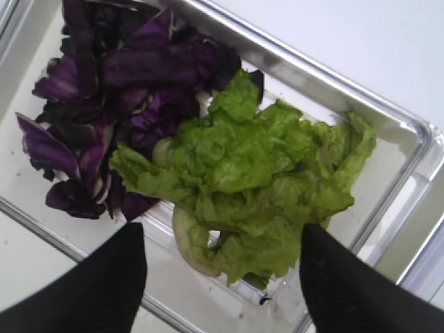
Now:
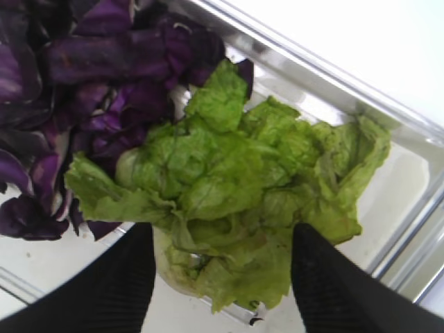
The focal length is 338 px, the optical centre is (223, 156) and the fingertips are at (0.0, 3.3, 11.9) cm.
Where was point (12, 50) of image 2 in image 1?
[75, 59]
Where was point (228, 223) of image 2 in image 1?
[243, 200]
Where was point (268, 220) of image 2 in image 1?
[277, 203]
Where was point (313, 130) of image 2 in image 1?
[314, 127]
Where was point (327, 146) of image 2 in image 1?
[325, 141]
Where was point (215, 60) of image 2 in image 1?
[233, 70]
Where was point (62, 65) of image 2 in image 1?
[114, 71]
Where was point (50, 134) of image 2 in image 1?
[99, 127]
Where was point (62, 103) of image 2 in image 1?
[108, 103]
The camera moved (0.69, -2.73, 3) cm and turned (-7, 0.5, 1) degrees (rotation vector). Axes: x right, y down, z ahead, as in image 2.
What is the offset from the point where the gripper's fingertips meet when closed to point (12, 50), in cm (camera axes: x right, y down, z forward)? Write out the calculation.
Match in image 1: (75, 59)
Lens distortion: small
With the camera's turn undone = (75, 59) rotated by (7, -0.5, -1) degrees = (63, 15)
Shift in x = 63 - 12 = 51 px
Pixels from centre = 63 - 223 = -160 px
Depth = (focal length * move right - pixels from centre * move ahead) / shift = (338 * 0.69 - (-160) * 3) / 51 = (233.22 - (-480)) / 51 = 713.22 / 51 = 14.0 cm
Right of the camera = (x - centre x) * depth / focal length = (12 - 223) * 14.0 / 338 = -8.7 cm
Down from the camera = (y - centre y) * depth / focal length = (50 - 156) * 14.0 / 338 = -4.4 cm
From the fingertips = (right, down, depth) - fingertips = (-8.7, -4.4, 14.0) - (0.0, 3.3, 11.9) = (-8.7, -7.7, 2.1) cm
Between the fingers? no
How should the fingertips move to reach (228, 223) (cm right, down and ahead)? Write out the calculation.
Match in image 1: (243, 200)
Lens distortion: small
With the camera's turn undone = (243, 200) rotated by (7, -0.5, -1) degrees = (240, 158)
Shift in y = 158 - 223 = -65 px
Pixels from centre = 158 - 156 = 2 px
Depth = (focal length * move down - pixels from centre * move ahead) / shift = (338 * (-2.73) - 2 * 3) / (-65) = (-922.74 - 6) / (-65) = -928.74 / (-65) = 14.3 cm
Right of the camera = (x - centre x) * depth / focal length = (228 - 223) * 14.3 / 338 = 0.2 cm
Down from the camera = (y - centre y) * depth / focal length = (223 - 156) * 14.3 / 338 = 2.8 cm
From the fingertips = (right, down, depth) - fingertips = (0.2, 2.8, 14.3) - (0.0, 3.3, 11.9) = (0.2, -0.5, 2.4) cm
Between the fingers? no
